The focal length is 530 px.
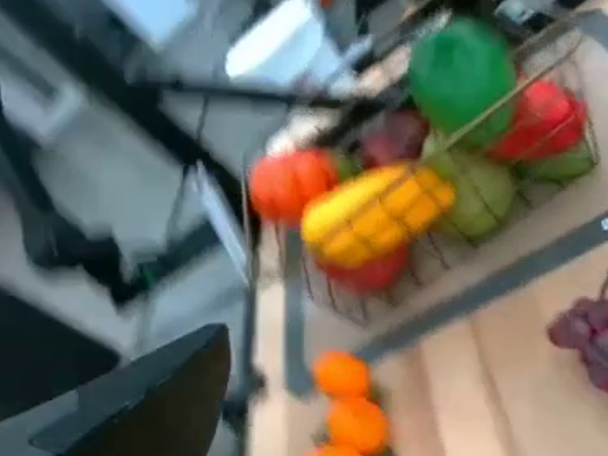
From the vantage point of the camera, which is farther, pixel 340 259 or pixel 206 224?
pixel 206 224

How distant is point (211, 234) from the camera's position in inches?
29.56

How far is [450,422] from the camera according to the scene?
34.5cm

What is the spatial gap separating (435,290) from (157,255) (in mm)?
496

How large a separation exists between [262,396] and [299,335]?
0.066 metres

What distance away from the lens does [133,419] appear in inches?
2.89

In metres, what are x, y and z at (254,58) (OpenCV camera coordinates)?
(-0.192, -0.678, 2.184)

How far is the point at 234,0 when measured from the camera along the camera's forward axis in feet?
8.081

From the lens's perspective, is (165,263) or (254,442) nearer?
(254,442)

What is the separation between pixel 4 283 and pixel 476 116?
92.94 inches

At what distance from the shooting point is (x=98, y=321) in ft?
10.177

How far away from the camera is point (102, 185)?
15.291 feet

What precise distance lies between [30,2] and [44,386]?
6.484 ft

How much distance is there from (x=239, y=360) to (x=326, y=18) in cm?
241.4

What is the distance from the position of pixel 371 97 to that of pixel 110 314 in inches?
109.44

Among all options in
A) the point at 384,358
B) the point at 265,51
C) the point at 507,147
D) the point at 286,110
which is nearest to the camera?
the point at 507,147

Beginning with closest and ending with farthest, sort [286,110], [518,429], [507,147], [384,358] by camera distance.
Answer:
[518,429]
[507,147]
[384,358]
[286,110]

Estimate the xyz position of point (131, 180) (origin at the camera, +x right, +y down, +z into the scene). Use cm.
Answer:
(-129.1, -35.3, 421.0)

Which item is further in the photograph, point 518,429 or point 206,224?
point 206,224

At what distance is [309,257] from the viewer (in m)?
0.583

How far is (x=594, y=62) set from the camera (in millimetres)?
469

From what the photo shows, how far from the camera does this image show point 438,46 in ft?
1.120

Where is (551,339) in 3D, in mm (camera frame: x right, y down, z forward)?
(150, 67, 301)
